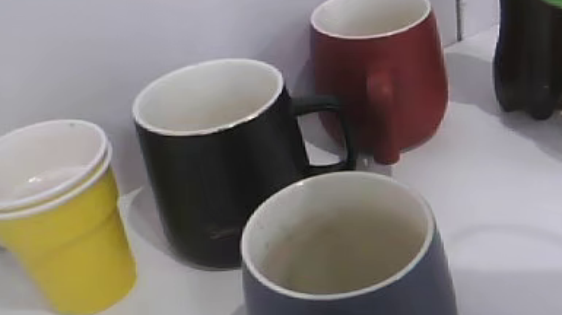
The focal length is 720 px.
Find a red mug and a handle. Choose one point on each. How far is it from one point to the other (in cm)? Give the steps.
Red mug: at (377, 54), depth ≈ 43.9 cm
Handle: at (313, 104), depth ≈ 40.5 cm
Gap in the image plane ≈ 5.0 cm
Depth gap = 43.9 - 40.5 = 3.4 cm
Total distance = √(gap in the image plane² + depth gap²) = √(5.0² + 3.4²) = 6.0 cm
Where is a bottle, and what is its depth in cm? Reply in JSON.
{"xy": [539, 64], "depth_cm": 47.7}
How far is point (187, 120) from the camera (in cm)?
41.4
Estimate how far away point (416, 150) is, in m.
0.486
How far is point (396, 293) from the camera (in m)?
0.269
